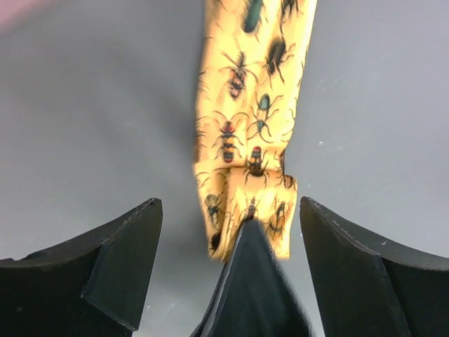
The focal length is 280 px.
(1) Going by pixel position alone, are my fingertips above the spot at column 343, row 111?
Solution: No.
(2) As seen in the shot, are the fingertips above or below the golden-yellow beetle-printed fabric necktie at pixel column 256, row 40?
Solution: In the shot, the fingertips are below the golden-yellow beetle-printed fabric necktie at pixel column 256, row 40.
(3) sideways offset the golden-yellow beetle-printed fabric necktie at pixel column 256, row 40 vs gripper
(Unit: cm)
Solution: About 1.5 centimeters to the right.
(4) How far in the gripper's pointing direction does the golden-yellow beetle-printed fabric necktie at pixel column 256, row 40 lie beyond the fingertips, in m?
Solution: 0.080 meters more.
